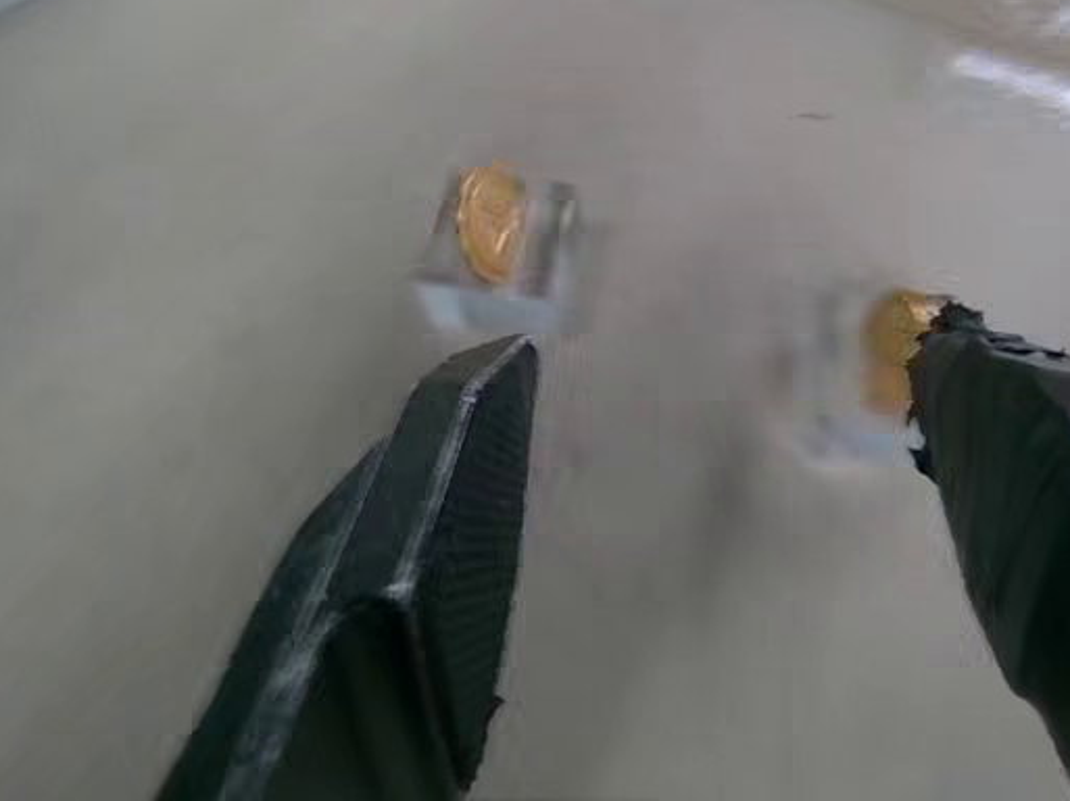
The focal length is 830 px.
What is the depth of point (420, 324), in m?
0.17
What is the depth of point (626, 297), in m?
0.18
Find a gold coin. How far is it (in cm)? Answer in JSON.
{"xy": [489, 207], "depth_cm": 16.2}
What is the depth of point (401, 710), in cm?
6.3
